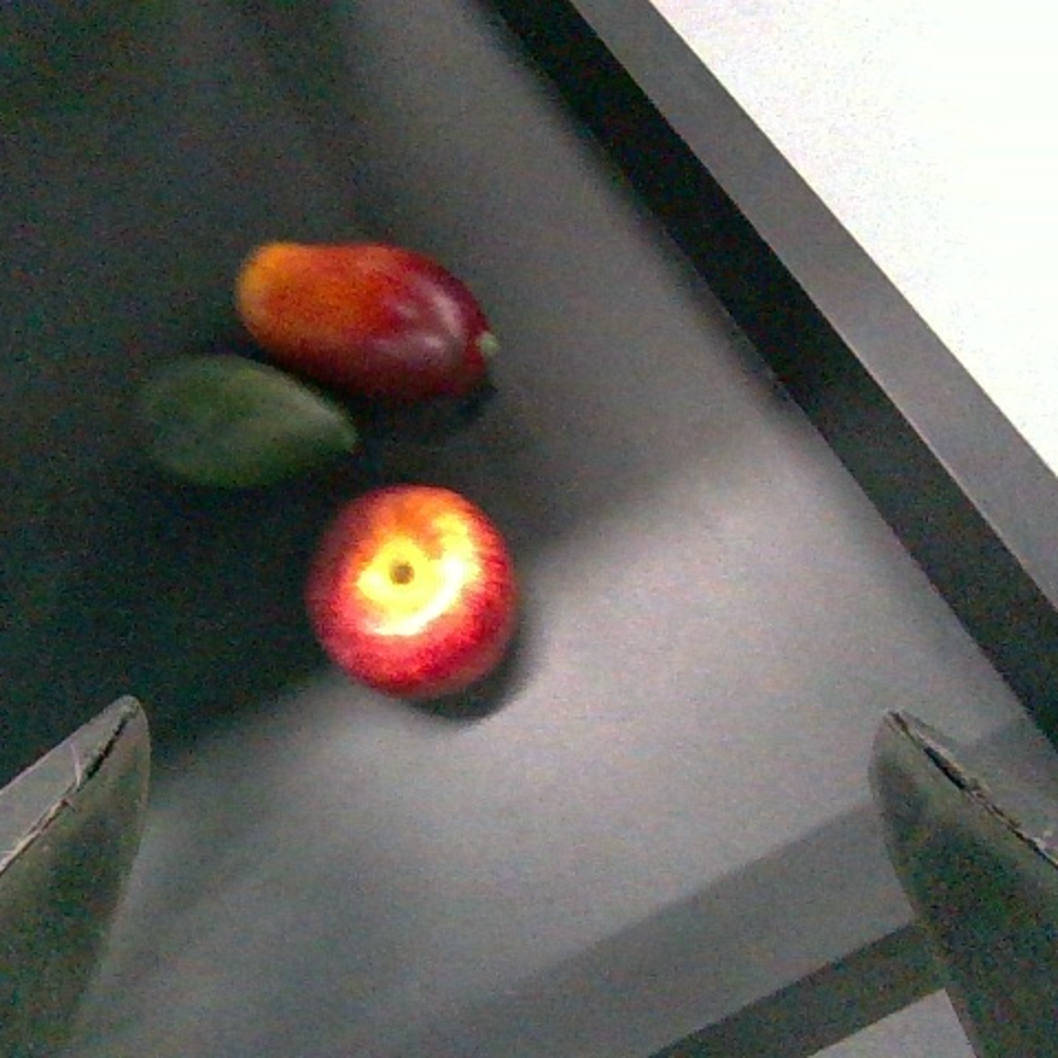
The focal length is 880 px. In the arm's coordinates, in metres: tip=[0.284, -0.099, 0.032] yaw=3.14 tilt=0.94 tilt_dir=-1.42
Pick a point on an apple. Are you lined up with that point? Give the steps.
Apple: at (408, 589)
Going straight down, the gripper lands at: (588, 855)
Offset right in the image ≈ -0.055 m
Offset up in the image ≈ 0.085 m
Image right, in the arm's axes = (cos(yaw), sin(yaw)) = (cos(3.14), sin(3.14)) = (-1.000, 0.002)
Image up, in the arm's axes = (-sin(yaw), cos(yaw)) = (-0.002, -1.000)
Move = offset right * image right + offset up * image up = -0.055 * (-1.000, 0.002) + 0.085 * (-0.002, -1.000) = (0.055, -0.085) m
New position = tip + move = (0.284, -0.099) + (0.055, -0.085) = (0.339, -0.184) m
Distance to move = sqrt(0.055^2 + (-0.085)^2) = 0.101 m
Lined up (within 0.02 m)? 0.101 >= 0.02, so no
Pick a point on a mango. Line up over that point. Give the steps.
Mango: at (362, 316)
Going straight down, the gripper lands at: (588, 855)
Offset right in the image ≈ -0.075 m
Offset up in the image ≈ 0.200 m
Image right, in the arm's axes = (cos(yaw), sin(yaw)) = (cos(3.14), sin(3.14)) = (-1.000, 0.002)
Image up, in the arm's axes = (-sin(yaw), cos(yaw)) = (-0.002, -1.000)
Move = offset right * image right + offset up * image up = -0.075 * (-1.000, 0.002) + 0.200 * (-0.002, -1.000) = (0.075, -0.200) m
New position = tip + move = (0.284, -0.099) + (0.075, -0.200) = (0.359, -0.299) m
Distance to move = sqrt(0.075^2 + (-0.200)^2) = 0.214 m
Lined up to begin with (within 0.02 m)? 0.214 >= 0.02, so no
